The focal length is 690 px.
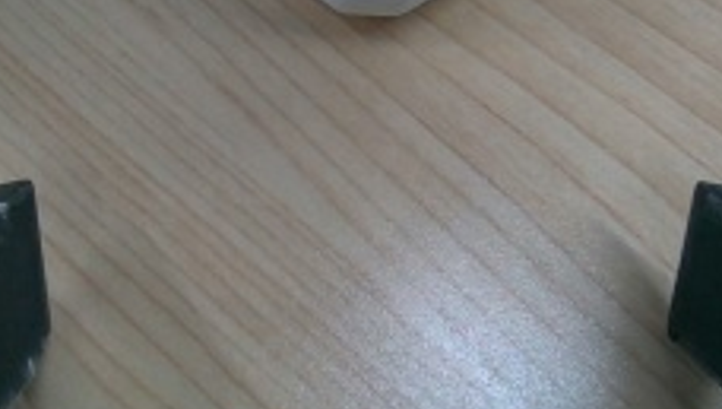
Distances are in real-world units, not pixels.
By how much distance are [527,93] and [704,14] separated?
0.128 feet

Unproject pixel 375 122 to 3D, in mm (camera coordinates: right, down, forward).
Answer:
(2, -14, 115)

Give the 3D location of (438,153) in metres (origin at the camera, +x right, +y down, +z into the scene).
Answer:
(0.012, -0.008, 0.114)

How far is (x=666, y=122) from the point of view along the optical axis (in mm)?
120

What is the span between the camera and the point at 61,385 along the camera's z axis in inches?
3.71

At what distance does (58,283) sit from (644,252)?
0.089 metres

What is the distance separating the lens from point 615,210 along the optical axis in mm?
112

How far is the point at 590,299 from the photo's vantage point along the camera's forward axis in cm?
10.6

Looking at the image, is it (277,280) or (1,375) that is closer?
(1,375)

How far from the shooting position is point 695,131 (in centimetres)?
11.9

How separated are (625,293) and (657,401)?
0.015 metres

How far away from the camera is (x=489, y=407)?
0.098 meters

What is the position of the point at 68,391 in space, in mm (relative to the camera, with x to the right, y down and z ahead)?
(-41, 26, 94)

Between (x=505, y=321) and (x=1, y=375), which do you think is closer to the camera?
(x=1, y=375)

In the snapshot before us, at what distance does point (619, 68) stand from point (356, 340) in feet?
0.220

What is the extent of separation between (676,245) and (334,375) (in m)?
0.056

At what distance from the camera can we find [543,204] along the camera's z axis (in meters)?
0.111

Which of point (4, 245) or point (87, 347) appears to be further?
point (87, 347)

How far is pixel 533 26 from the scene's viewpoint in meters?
0.126

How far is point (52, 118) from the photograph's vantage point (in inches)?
4.37

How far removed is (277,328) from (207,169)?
0.028 metres
